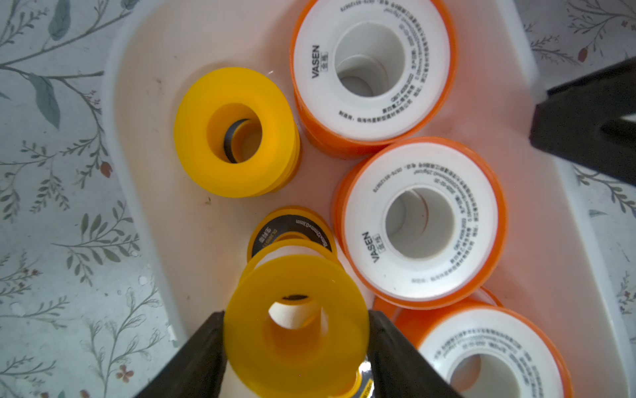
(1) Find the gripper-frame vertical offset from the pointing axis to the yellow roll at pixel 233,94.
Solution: 81 mm up.
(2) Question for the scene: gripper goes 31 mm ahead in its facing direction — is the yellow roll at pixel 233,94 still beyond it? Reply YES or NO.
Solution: YES.
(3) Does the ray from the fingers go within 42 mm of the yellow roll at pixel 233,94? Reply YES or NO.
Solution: NO.
